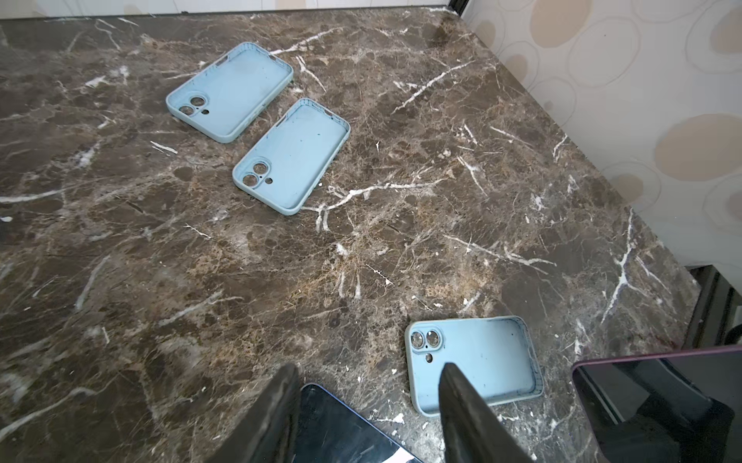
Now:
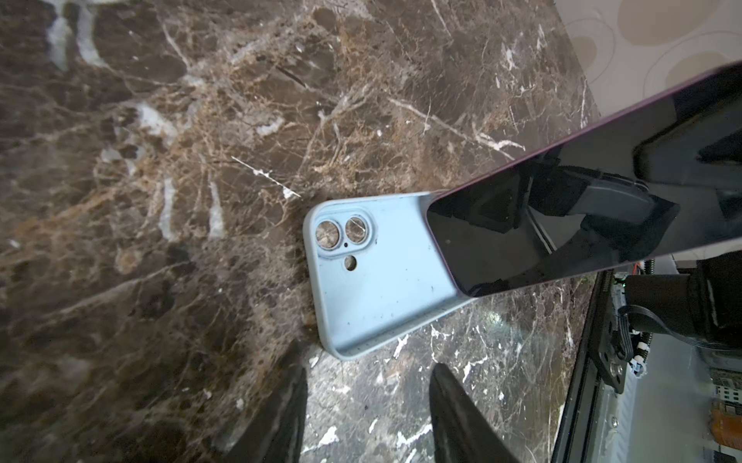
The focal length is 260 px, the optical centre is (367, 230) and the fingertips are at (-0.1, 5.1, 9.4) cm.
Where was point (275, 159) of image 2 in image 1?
[383, 266]
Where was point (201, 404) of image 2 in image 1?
[343, 372]
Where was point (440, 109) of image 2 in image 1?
[478, 239]
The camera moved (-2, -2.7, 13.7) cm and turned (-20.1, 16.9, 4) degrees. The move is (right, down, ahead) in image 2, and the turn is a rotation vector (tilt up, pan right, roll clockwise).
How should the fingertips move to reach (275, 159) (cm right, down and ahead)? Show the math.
In image 1: (383, 266)
Lens distortion: small
Without the rotation = (383, 266) rotated by (20.1, -16.9, -4) degrees = (303, 174)
Shift in x = 303 - 275 = 28 px
Pixels from centre = 303 - 367 = -64 px
Depth = (focal length * move right - pixels from centre * move ahead) / shift = (260 * (-2) - (-64) * 13.7) / 28 = (-520 - (-876.8)) / 28 = 356.8 / 28 = 12.7 cm
Right of the camera: about -4.5 cm
Down from the camera: about -3.3 cm
From the fingertips = (right, down, depth) - fingertips = (-4.5, -3.3, 12.7) - (-0.1, 5.1, 9.4) = (-4.4, -8.4, 3.3) cm
Would closing now pinch that exact spot? no
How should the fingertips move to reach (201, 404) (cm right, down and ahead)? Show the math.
In image 1: (343, 372)
Lens distortion: small
Without the rotation = (343, 372) rotated by (20.1, -16.9, -4) degrees = (275, 278)
Shift in y = 278 - 404 = -126 px
Pixels from centre = 278 - 230 = 48 px
Depth = (focal length * move down - pixels from centre * move ahead) / shift = (260 * (-2.7) - 48 * 13.7) / (-126) = (-702 - 657.6) / (-126) = -1359.6 / (-126) = 10.8 cm
Right of the camera: about -6.9 cm
Down from the camera: about 6.8 cm
From the fingertips = (right, down, depth) - fingertips = (-6.9, 6.8, 10.8) - (-0.1, 5.1, 9.4) = (-6.8, 1.7, 1.4) cm
Would closing now pinch that exact spot? no
